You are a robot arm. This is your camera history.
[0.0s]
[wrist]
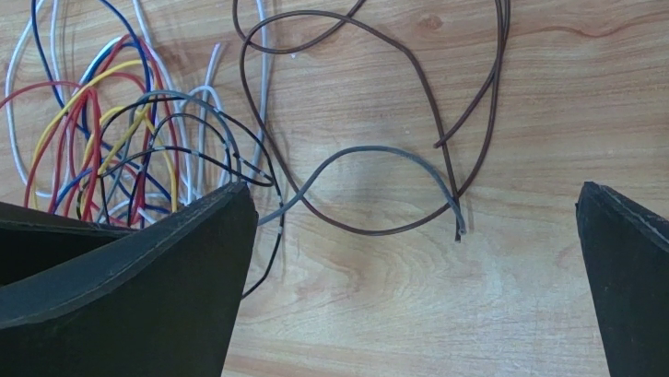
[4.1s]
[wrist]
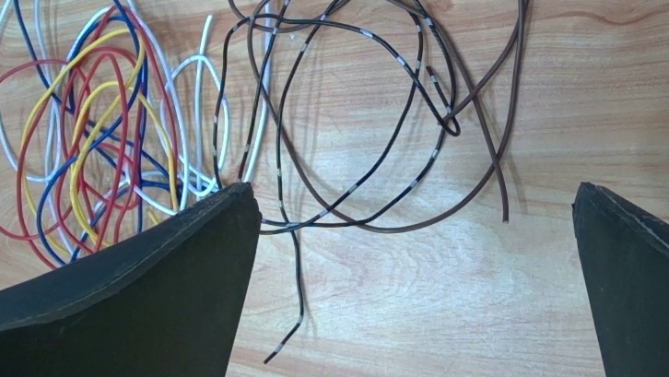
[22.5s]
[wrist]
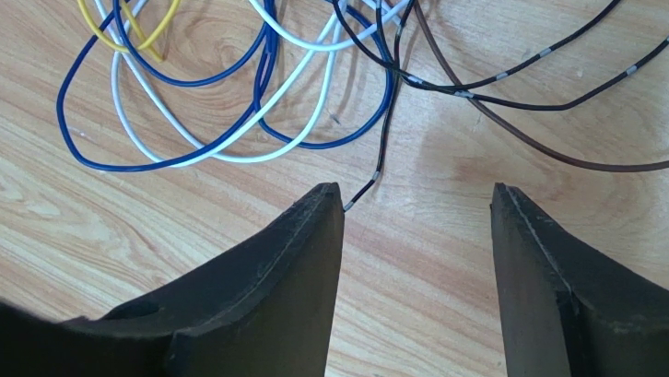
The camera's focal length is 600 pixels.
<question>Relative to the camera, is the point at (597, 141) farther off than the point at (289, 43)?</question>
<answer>no</answer>
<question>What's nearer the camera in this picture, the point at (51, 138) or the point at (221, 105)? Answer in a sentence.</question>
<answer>That's the point at (221, 105).</answer>
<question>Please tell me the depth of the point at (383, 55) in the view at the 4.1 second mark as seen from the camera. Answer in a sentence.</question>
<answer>I'd say 21.0 centimeters.</answer>
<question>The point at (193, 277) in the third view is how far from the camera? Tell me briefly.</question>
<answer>Close to 9.4 centimeters.</answer>
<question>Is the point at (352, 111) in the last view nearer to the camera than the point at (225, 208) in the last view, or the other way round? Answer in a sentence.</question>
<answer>The closer one is the point at (352, 111) in the last view.</answer>
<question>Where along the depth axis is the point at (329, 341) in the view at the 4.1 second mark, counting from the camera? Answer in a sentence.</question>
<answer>Its depth is about 23.8 centimeters.</answer>
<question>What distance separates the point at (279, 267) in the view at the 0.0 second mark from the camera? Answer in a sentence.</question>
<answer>It's roughly 25.8 centimeters from the lens.</answer>
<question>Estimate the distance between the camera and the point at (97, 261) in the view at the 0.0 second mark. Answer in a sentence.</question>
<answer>Its depth is about 10.2 centimeters.</answer>
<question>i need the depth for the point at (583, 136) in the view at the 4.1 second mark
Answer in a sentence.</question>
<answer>That's 17.3 centimeters.</answer>
